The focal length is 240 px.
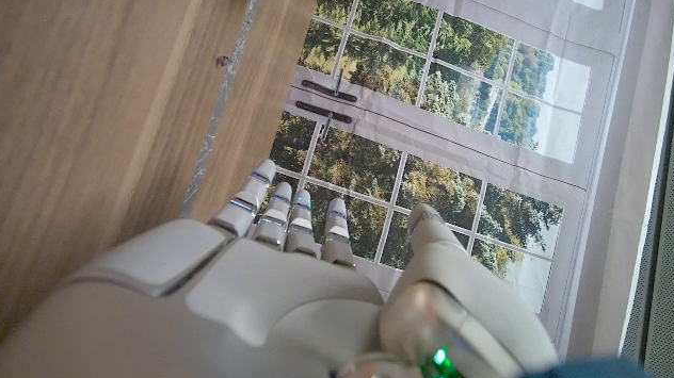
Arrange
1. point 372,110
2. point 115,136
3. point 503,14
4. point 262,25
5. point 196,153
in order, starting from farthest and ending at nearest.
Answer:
point 503,14 > point 372,110 > point 262,25 > point 196,153 > point 115,136

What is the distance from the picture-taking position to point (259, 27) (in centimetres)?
29.1

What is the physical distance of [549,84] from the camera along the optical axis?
0.572 m

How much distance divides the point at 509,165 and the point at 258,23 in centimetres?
57.2

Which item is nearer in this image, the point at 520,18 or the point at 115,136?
the point at 115,136

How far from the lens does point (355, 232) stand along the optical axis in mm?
504

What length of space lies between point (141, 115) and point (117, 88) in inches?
0.84

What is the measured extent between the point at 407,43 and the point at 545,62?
0.345 m

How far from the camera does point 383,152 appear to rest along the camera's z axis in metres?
0.522

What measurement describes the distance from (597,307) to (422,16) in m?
0.751

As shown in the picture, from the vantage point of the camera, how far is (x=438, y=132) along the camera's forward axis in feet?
1.763

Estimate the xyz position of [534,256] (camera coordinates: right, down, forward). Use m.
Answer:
(0.455, 0.143, 0.532)

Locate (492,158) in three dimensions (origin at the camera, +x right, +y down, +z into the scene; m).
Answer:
(0.360, -0.065, 0.544)

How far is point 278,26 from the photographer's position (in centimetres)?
35.4

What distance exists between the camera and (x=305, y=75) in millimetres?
531

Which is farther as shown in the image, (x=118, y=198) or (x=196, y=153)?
(x=196, y=153)

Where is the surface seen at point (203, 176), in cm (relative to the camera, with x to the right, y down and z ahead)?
(-14.0, -1.2, 25.2)

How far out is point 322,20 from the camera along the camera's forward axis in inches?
21.62

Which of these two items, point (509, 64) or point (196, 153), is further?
point (509, 64)

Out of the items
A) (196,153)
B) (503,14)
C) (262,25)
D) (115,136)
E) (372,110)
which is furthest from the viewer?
(503,14)

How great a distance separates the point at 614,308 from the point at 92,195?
2.977 feet

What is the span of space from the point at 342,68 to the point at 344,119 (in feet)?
0.358

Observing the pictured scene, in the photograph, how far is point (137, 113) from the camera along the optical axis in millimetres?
150
